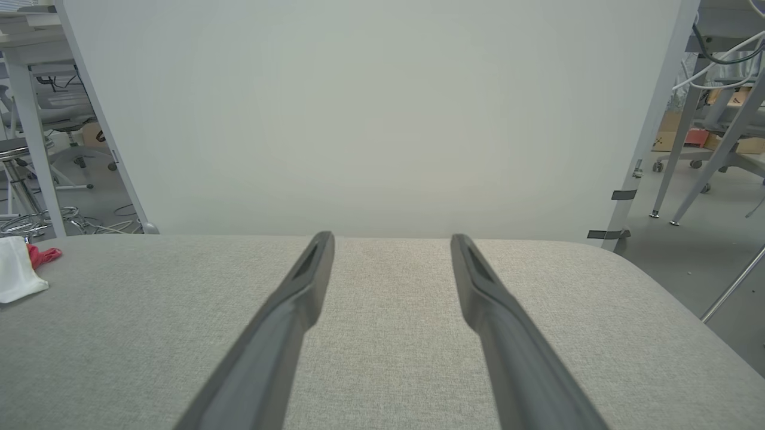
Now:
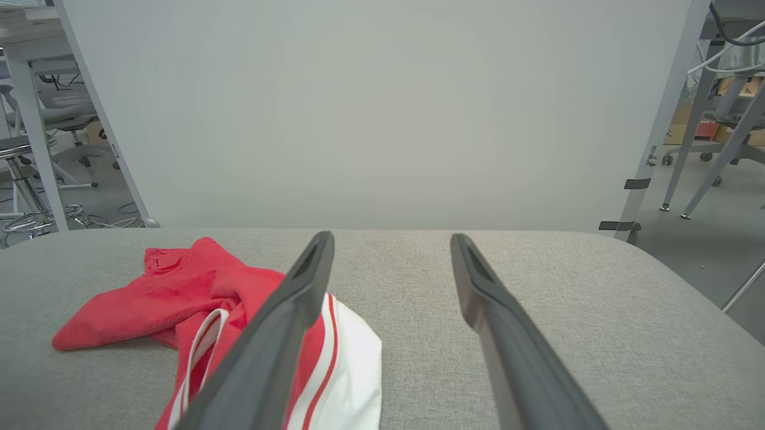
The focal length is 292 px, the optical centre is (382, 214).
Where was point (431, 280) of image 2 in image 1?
[425, 289]
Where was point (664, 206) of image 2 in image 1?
[654, 213]
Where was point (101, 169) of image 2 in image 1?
[97, 171]
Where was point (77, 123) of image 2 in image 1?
[73, 124]
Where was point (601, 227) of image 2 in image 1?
[589, 235]
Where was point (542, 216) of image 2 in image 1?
[533, 225]
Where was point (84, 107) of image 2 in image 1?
[80, 108]
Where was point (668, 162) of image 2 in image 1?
[659, 169]
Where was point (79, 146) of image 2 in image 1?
[75, 147]
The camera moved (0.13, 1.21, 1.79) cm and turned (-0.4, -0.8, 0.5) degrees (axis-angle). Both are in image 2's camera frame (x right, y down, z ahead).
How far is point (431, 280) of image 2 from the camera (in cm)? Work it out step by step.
Match in image 1: (425, 289)
Lens distortion: small
Without the rotation = (425, 289) rotated by (0.4, 0.8, -0.5) degrees = (430, 287)
Shift in y = 287 - 280 = 7 px, too small to triangulate
Estimated depth ≈ 33.6 cm
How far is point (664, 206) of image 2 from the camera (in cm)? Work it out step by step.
Match in image 1: (654, 213)
Lens distortion: too large to triangulate
Estimated depth ≈ 136.4 cm
